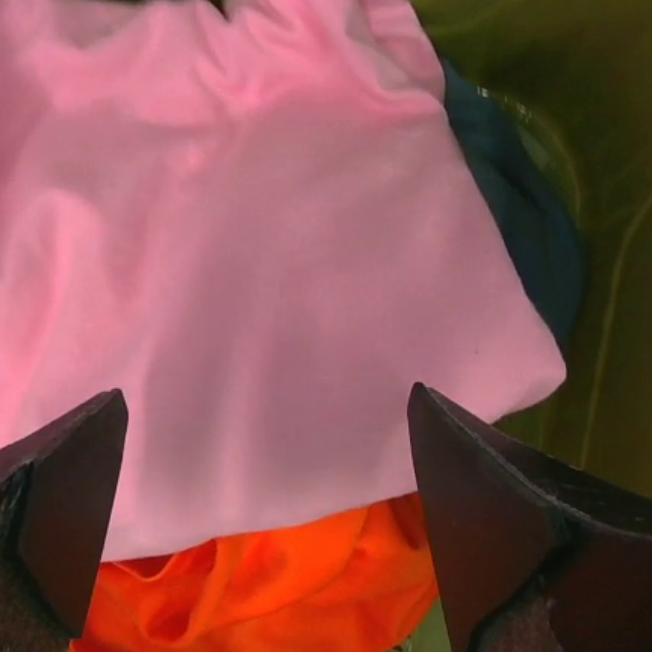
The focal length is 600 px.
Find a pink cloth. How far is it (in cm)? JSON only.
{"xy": [182, 203], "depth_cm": 19.8}
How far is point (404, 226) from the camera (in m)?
0.178
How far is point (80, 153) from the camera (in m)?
0.197
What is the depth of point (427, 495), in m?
0.132
